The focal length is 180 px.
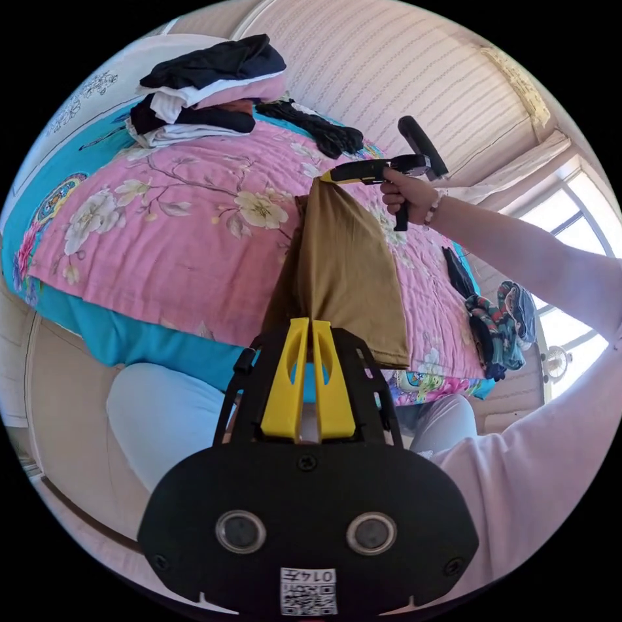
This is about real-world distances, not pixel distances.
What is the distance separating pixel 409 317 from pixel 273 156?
0.51 metres

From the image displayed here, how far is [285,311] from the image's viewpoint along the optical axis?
0.752 ft

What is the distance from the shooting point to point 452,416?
1.178 feet

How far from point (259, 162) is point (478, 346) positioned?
3.075 feet

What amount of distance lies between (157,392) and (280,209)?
0.33m

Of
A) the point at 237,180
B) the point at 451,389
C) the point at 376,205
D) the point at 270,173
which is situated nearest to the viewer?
the point at 237,180

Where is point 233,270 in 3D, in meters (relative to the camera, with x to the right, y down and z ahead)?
(-0.100, -0.052, 0.222)

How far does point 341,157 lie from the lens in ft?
1.93

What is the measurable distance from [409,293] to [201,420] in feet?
1.54

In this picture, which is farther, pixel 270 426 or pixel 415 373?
pixel 415 373

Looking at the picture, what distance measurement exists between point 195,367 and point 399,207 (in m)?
0.39

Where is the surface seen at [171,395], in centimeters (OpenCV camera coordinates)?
(-15.6, 9.1, 15.6)

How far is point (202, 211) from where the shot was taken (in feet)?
0.74

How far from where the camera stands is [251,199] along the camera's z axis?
273mm

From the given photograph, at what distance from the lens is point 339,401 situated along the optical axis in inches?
2.71

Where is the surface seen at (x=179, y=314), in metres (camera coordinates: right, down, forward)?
(-0.152, 0.002, 0.181)

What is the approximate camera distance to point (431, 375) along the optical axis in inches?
14.74

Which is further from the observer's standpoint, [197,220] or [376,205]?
[376,205]

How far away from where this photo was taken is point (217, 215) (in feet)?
0.77

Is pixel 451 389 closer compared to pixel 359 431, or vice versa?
pixel 359 431

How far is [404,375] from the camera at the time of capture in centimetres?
32.8

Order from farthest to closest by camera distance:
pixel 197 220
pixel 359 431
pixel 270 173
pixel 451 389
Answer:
1. pixel 451 389
2. pixel 270 173
3. pixel 197 220
4. pixel 359 431

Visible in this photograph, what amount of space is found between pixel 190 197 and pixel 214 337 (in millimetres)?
224
